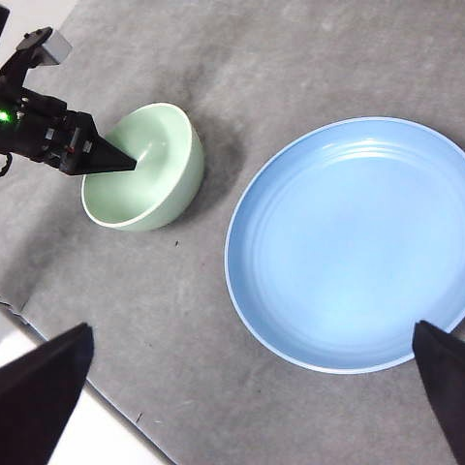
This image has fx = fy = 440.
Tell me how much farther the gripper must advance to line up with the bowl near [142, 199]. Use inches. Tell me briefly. Close to 13.4 in.
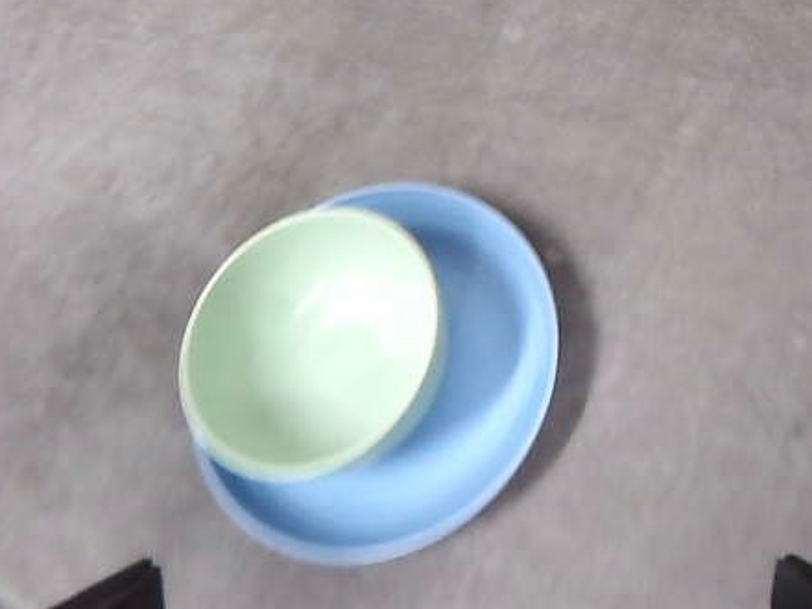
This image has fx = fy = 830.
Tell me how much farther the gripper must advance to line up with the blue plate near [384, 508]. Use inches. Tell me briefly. Close to 9.7 in.
